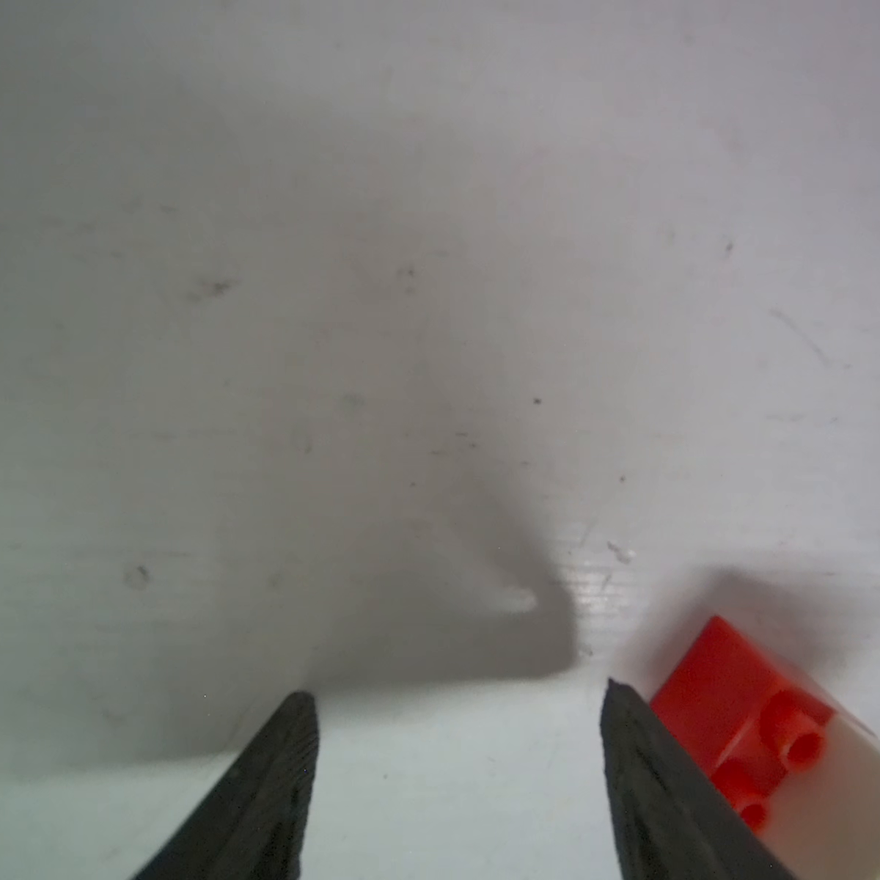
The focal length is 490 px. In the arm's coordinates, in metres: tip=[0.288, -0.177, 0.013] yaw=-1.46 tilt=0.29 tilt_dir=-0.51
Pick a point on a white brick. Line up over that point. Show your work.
White brick: at (873, 792)
Spot straight below the gripper: (462, 691)
Offset right in the picture ~ 0.068 m
Offset up in the picture ~ -0.007 m
Picture right, in the arm's axes = (cos(yaw), sin(yaw)) = (cos(-1.46), sin(-1.46)) = (0.111, -0.994)
Picture up, in the arm's axes = (-sin(yaw), cos(yaw)) = (0.994, 0.111)
Move = offset right * picture right + offset up * picture up = 0.068 * (0.111, -0.994) + (-0.007) * (0.994, 0.111) = (0.001, -0.068) m
New position = tip + move = (0.288, -0.177) + (0.001, -0.068) = (0.289, -0.245) m
Distance to move = sqrt(0.001**2 + (-0.068)**2) = 0.068 m
Already lined up (within 0.02 m)? 0.068 >= 0.02, so no
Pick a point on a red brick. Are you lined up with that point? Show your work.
Red brick: at (713, 686)
Spot straight below the gripper: (462, 691)
Offset right in the picture ~ 0.050 m
Offset up in the picture ~ 0.000 m
Picture right, in the arm's axes = (cos(yaw), sin(yaw)) = (cos(-1.46), sin(-1.46)) = (0.111, -0.994)
Picture up, in the arm's axes = (-sin(yaw), cos(yaw)) = (0.994, 0.111)
Move = offset right * picture right + offset up * picture up = 0.050 * (0.111, -0.994) + 0.000 * (0.994, 0.111) = (0.006, -0.050) m
New position = tip + move = (0.288, -0.177) + (0.006, -0.050) = (0.294, -0.227) m
Distance to move = sqrt(0.006**2 + (-0.050)**2) = 0.050 m
Lined up (within 0.02 m)? 0.050 >= 0.02, so no
